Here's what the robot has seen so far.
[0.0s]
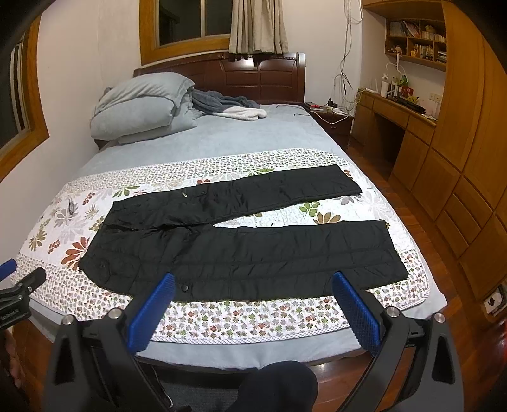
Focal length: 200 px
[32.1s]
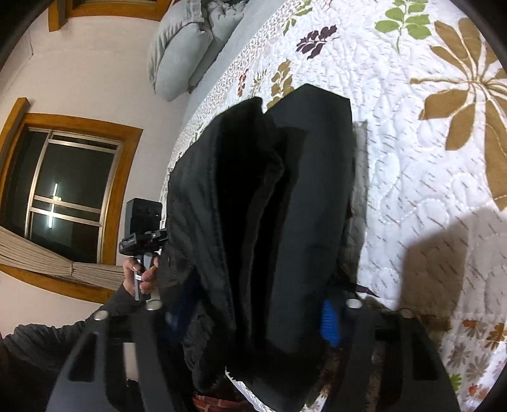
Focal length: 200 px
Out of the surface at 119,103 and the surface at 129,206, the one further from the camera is the surface at 119,103.
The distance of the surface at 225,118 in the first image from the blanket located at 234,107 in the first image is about 132 millimeters.
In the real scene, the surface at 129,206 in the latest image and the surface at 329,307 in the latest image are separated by 395 millimeters, point to point.
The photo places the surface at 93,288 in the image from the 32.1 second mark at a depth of 1247 millimeters.
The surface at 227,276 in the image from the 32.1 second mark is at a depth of 90 millimeters.
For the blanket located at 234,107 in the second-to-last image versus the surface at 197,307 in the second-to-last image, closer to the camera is the surface at 197,307 in the second-to-last image.
